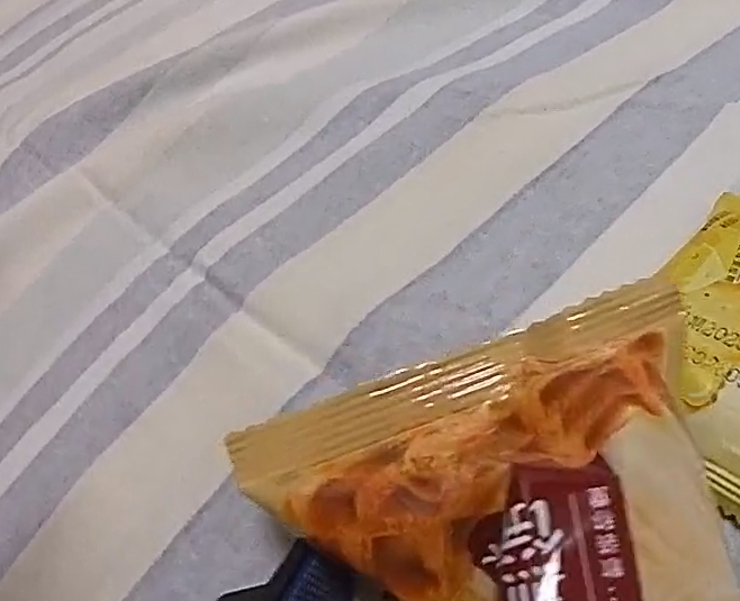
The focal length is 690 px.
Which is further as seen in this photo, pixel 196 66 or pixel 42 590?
pixel 196 66

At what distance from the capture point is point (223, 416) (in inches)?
6.01

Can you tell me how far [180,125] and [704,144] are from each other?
0.17 meters

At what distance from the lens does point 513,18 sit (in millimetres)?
250

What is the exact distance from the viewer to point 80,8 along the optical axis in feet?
1.25

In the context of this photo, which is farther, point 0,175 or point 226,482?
point 0,175

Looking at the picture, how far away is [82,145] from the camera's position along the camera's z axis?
0.25 meters

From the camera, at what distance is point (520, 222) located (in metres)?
0.17

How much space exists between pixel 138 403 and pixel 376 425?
79 millimetres

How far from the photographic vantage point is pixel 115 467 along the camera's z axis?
15.2 cm

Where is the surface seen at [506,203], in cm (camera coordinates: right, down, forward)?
(3.5, -2.5, 17.6)

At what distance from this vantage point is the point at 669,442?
3.44 inches

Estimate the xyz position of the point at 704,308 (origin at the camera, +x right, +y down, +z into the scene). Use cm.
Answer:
(6.5, 0.1, 12.5)

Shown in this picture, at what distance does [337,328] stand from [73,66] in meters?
0.24

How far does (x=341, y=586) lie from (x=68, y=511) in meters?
0.08

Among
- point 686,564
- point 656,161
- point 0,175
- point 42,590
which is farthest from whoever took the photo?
point 0,175

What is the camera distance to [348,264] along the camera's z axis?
173mm
